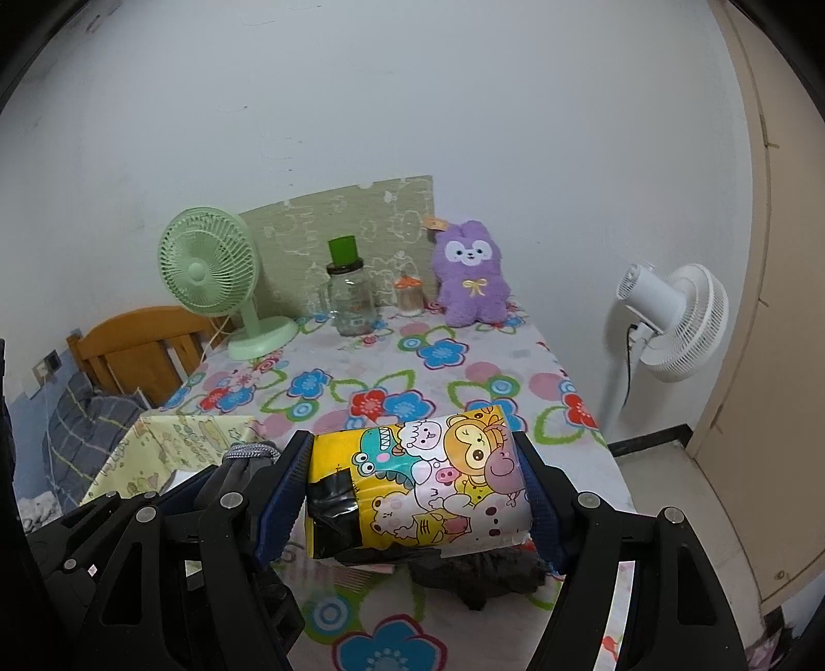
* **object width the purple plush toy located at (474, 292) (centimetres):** 12
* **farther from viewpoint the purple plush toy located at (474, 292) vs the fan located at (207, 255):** purple plush toy
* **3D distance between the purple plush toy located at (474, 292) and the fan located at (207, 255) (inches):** 19
